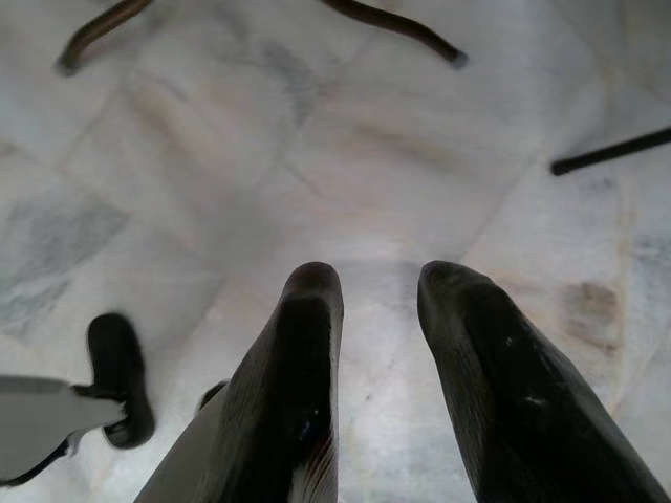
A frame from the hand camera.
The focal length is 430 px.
1. Any floor in view?
Yes
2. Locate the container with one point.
No container in view, so I can't say.
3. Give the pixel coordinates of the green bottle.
The camera can't see the green bottle from here.
